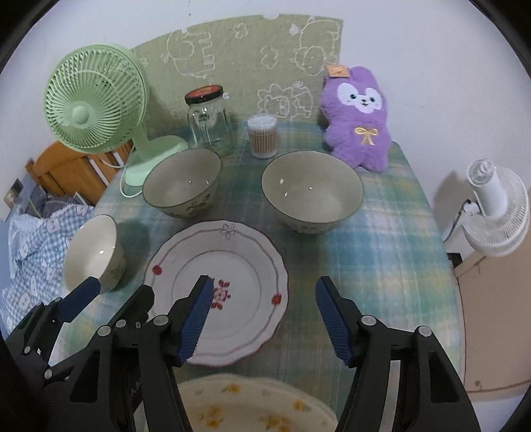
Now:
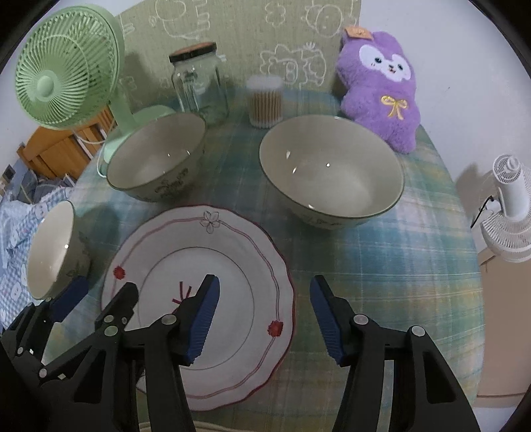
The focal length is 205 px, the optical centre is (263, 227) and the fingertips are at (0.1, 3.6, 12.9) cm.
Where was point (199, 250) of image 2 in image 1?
[220, 252]
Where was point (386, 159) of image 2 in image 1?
[352, 181]
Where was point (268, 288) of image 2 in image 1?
[271, 275]
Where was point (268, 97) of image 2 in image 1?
[265, 135]
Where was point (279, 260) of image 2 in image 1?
[278, 256]
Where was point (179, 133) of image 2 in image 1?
[200, 166]
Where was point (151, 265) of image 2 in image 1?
[182, 264]
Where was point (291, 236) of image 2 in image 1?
[286, 239]
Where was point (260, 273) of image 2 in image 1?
[264, 266]
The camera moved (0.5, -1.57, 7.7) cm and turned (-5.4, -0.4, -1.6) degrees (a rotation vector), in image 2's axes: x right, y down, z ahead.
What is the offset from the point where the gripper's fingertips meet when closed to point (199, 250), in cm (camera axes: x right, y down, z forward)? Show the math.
Match in image 1: (220, 252)
Lens distortion: small
Without the rotation = (220, 252) rotated by (5.4, 0.4, 1.6) degrees = (221, 231)
Disparity in x = 221 - 199 = 22 px
Pixels from centre = 221 - 263 = -42 px
Depth = (focal length * move right - pixels from centre * move ahead) / disparity = (205 * 0.5 - (-42) * 7.7) / 22 = (102.5 - (-323.4)) / 22 = 425.9 / 22 = 19.4 cm
Right of the camera: about -6.3 cm
Down from the camera: about 2.2 cm
From the fingertips = (right, down, depth) - fingertips = (-6.3, 2.2, 19.4) - (0.1, 3.6, 12.9) = (-6.4, -1.4, 6.5) cm
Would closing now pinch that exact spot? no
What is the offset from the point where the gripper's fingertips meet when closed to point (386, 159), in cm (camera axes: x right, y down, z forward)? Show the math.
Match in image 1: (352, 181)
Lens distortion: too large to triangulate
Estimated depth: about 15.5 cm
Right of the camera: about 11.2 cm
Down from the camera: about -6.2 cm
From the fingertips = (right, down, depth) - fingertips = (11.2, -6.2, 15.5) - (0.1, 3.6, 12.9) = (11.1, -9.8, 2.6) cm
Would closing now pinch that exact spot? no
